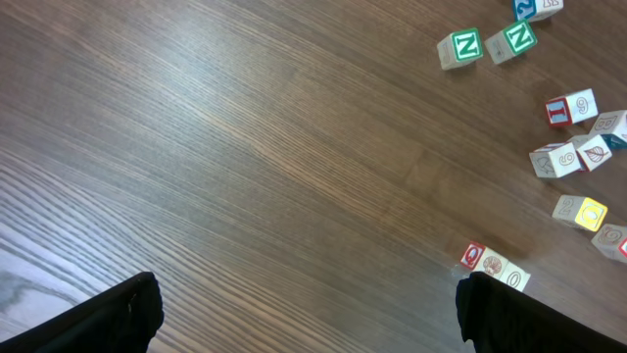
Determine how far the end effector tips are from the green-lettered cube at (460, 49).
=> Approximately 31.7 centimeters
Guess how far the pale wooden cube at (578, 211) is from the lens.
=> Approximately 33.8 centimeters
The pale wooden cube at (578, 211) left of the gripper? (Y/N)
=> N
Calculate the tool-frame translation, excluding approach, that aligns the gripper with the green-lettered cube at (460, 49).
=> 15.0 centimeters right, 4.7 centimeters up
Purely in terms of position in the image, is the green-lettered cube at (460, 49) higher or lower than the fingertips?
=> Higher
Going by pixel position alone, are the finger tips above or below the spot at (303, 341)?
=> Above
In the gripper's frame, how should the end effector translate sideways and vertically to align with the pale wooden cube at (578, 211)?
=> 28.5 centimeters right, 11.0 centimeters down
